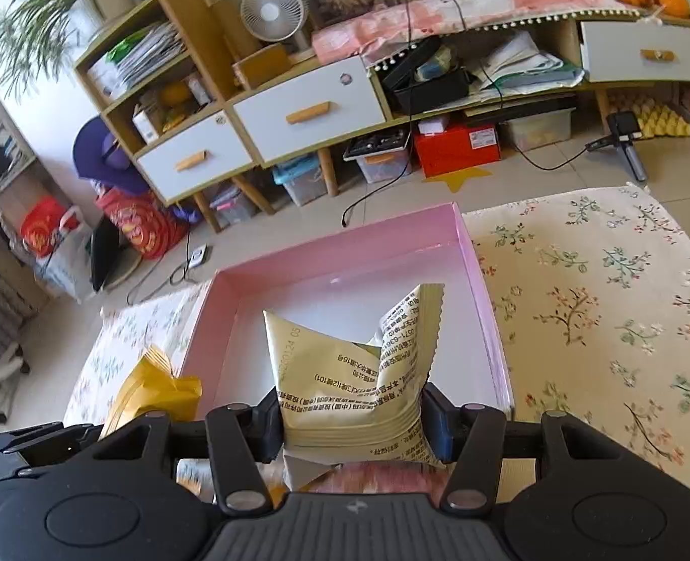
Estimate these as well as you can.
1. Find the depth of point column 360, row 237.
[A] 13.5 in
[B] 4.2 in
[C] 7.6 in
[A]
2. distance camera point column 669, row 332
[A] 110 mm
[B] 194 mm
[B]
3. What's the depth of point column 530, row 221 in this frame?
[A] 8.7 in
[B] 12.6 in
[B]
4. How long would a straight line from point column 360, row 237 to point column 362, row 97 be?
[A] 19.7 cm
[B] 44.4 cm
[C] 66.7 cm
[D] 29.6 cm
[C]
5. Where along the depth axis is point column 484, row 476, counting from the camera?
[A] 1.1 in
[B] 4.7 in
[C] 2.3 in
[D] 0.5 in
[C]
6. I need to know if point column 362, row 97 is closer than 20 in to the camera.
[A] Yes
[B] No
[B]
